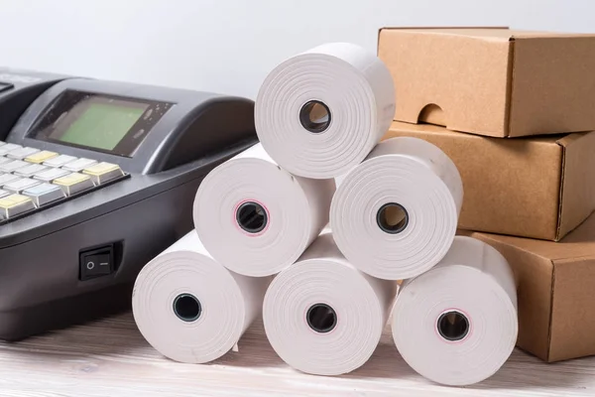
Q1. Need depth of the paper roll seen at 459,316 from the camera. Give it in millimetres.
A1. The camera is 616 mm from the paper roll seen at 459,316.

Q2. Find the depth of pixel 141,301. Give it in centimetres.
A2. Depth: 62.2 cm.

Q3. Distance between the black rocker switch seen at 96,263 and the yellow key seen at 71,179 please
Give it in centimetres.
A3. They're about 4.3 cm apart.

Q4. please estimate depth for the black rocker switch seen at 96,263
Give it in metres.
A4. Its depth is about 0.630 m.

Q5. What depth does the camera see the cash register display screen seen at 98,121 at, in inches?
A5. Its depth is about 27.4 in.

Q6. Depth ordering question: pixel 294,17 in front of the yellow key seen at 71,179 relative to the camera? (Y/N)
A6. N.

